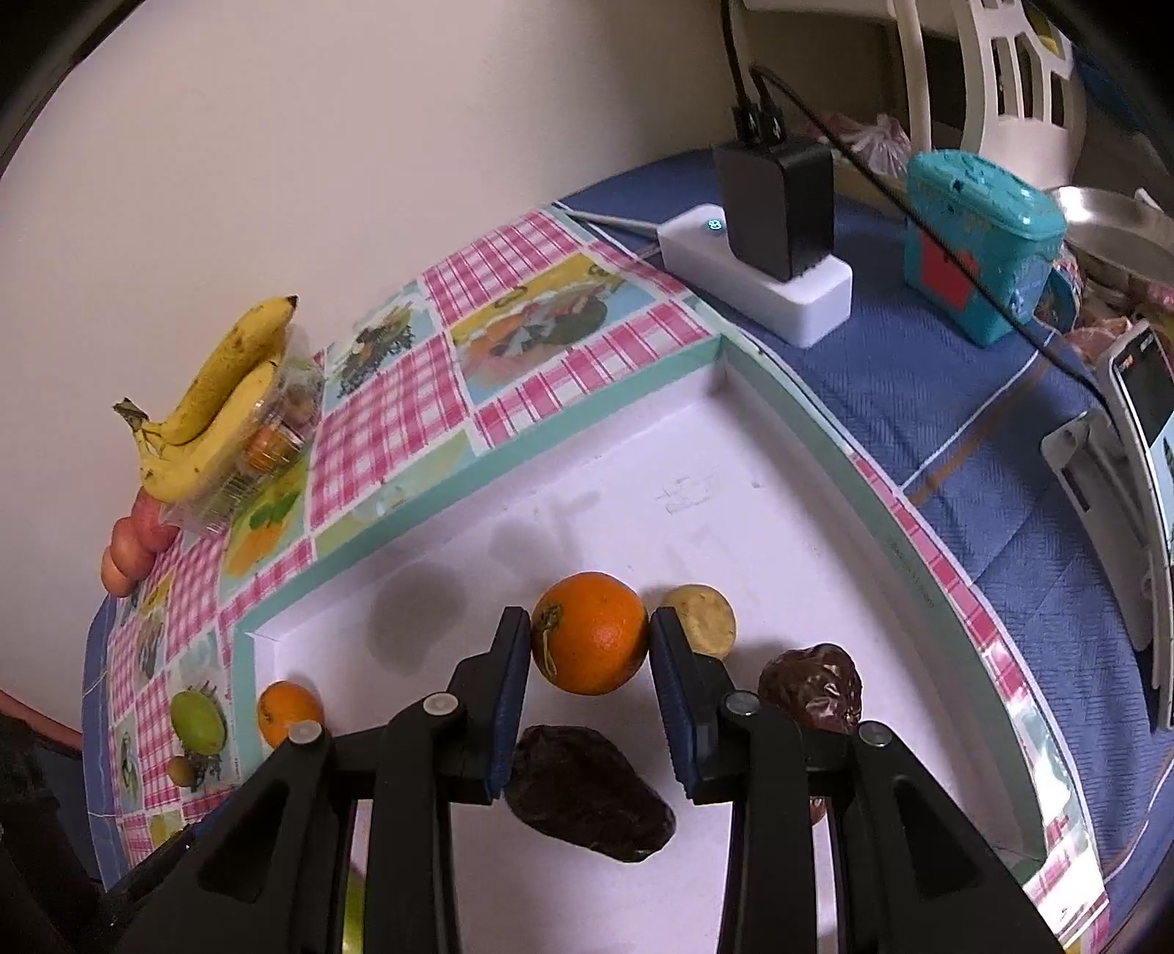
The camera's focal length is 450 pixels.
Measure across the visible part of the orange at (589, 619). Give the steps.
Physical size ≈ 3.3 cm
Edge pixels: (589, 572), (589, 694)
Size in pixels = 694 - 572 = 122 px
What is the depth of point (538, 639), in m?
0.11
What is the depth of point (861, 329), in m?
0.18
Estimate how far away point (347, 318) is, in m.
0.37
